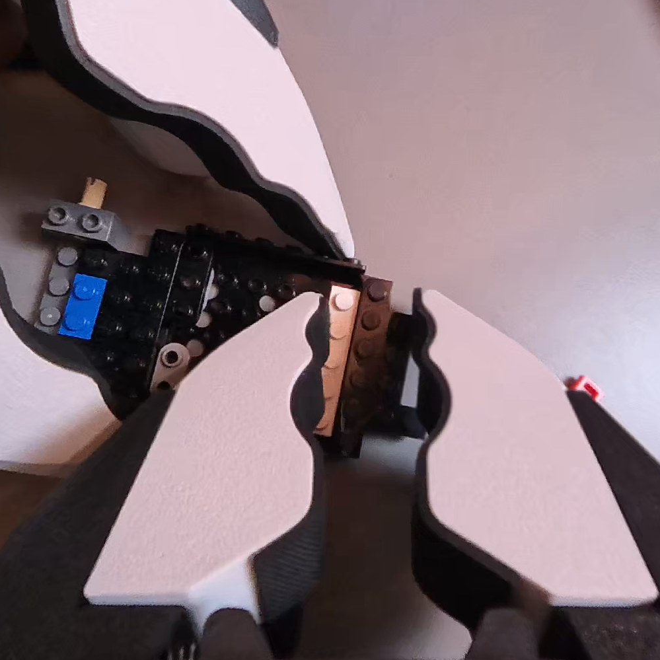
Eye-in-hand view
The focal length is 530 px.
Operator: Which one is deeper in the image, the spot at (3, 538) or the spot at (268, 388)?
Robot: The spot at (3, 538).
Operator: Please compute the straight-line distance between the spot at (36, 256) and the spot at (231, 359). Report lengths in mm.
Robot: 79 mm.
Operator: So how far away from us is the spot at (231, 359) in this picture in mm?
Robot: 105 mm.
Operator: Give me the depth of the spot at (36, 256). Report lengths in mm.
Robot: 150 mm.
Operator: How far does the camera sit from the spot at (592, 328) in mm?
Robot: 152 mm.
